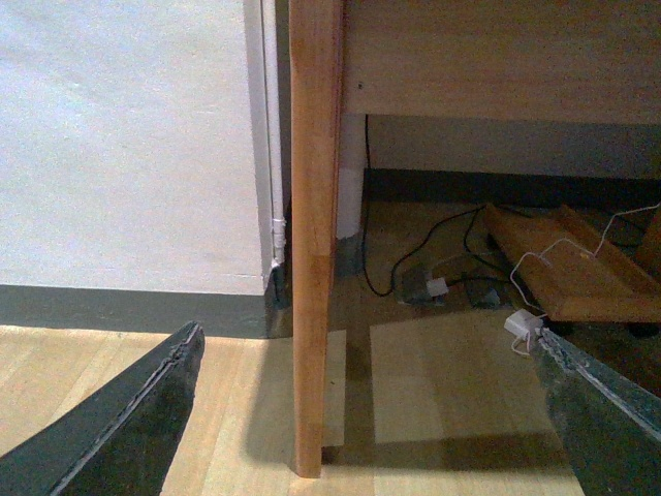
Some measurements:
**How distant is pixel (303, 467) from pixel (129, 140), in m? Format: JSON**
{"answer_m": 0.56}

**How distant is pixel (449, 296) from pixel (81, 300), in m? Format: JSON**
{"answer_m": 0.80}

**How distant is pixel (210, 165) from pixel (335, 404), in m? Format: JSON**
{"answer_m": 0.46}

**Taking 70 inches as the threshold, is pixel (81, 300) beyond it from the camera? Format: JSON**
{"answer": false}

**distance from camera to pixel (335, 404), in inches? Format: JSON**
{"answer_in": 28}

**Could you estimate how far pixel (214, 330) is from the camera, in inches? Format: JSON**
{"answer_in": 34}

